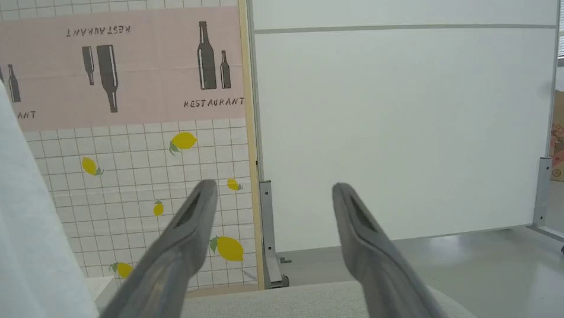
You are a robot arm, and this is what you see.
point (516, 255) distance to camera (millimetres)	1191
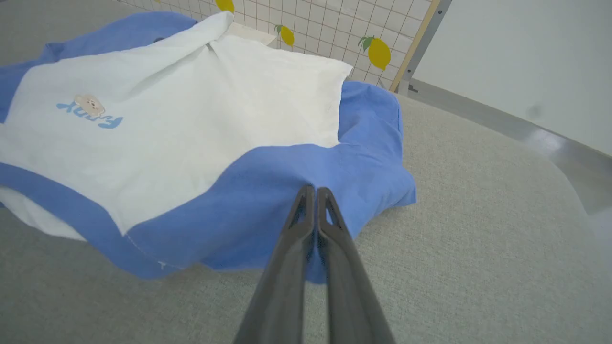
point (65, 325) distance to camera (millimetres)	149
